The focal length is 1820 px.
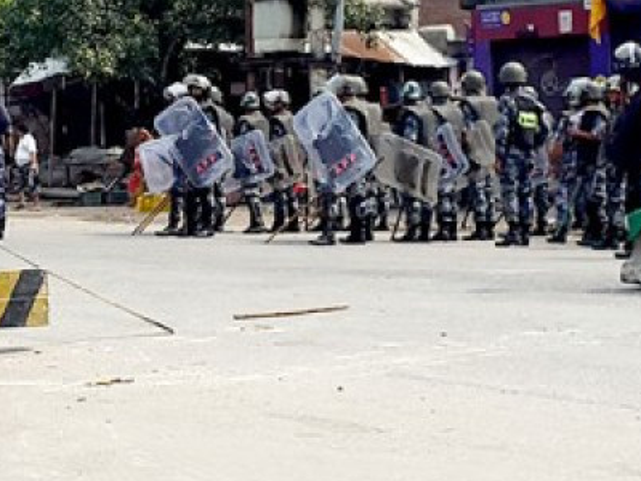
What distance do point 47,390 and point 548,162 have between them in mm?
12202

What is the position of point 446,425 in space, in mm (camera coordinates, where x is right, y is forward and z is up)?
(612, 8976, -903)

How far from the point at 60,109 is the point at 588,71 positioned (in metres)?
15.1

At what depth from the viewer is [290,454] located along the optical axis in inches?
325

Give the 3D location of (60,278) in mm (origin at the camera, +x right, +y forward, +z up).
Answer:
(-2279, 15848, -332)

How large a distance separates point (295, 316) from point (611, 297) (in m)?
2.58

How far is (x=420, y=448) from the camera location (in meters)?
8.40

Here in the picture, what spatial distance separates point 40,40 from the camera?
37059 mm

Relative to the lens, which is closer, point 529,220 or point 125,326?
point 125,326

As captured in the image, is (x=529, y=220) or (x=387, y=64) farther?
(x=387, y=64)

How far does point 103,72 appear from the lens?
36.5 m

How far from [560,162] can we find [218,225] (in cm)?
537

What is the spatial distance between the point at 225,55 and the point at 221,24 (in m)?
2.49

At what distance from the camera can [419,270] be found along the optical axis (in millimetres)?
17442

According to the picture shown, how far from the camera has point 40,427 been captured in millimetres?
9055

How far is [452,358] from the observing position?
37.0ft

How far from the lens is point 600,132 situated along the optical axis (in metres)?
19.8

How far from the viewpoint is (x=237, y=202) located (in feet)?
94.8

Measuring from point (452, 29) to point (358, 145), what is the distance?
91.8ft

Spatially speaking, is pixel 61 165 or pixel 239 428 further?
pixel 61 165

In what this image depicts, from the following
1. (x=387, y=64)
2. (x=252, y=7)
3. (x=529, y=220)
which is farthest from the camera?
(x=387, y=64)

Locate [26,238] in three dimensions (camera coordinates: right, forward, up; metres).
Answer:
(-3.86, 23.71, 0.03)

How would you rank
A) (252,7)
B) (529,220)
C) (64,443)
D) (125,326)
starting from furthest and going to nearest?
(252,7) → (529,220) → (125,326) → (64,443)
